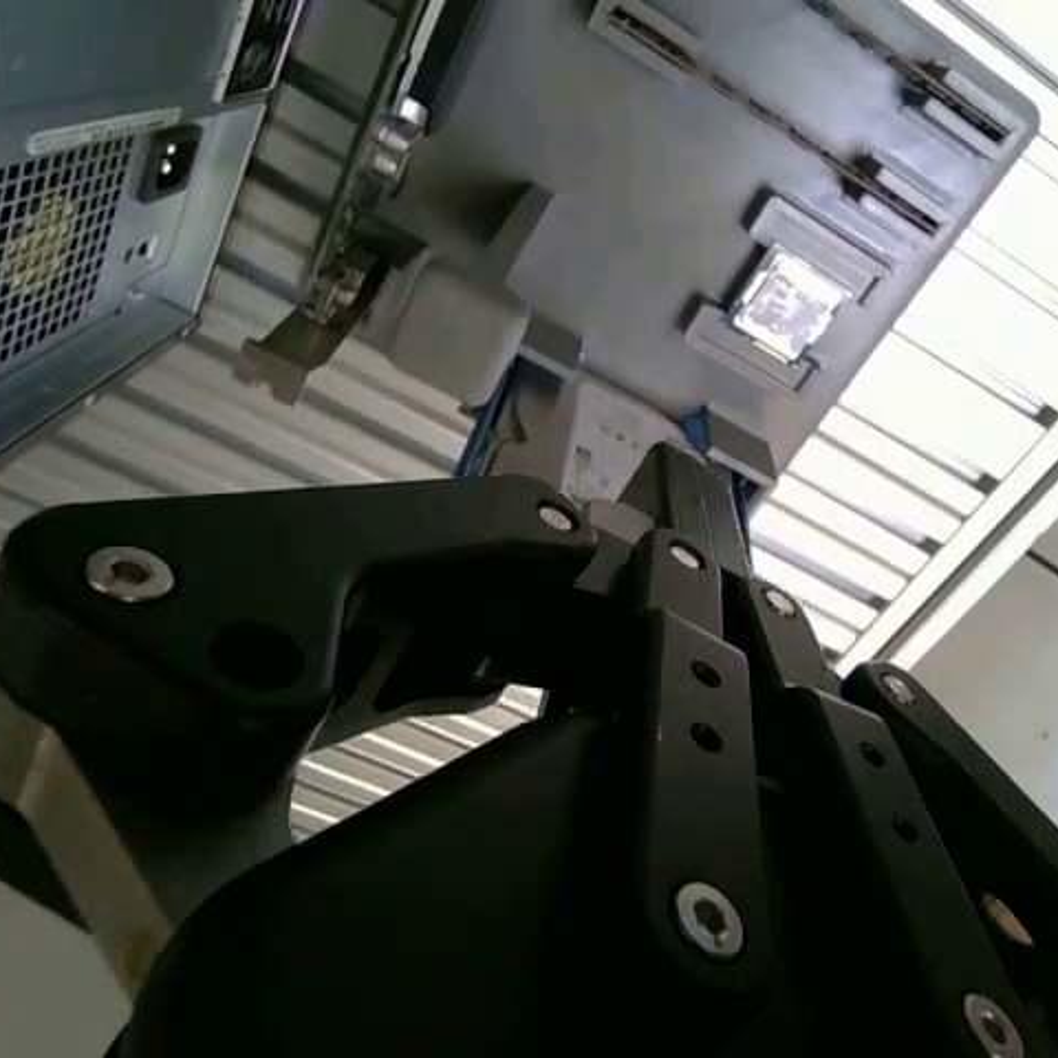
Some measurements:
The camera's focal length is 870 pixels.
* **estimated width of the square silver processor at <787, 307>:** 3.5 cm
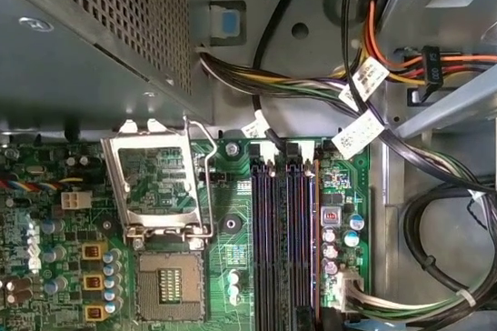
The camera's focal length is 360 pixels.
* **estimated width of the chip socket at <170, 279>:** 4.0 cm
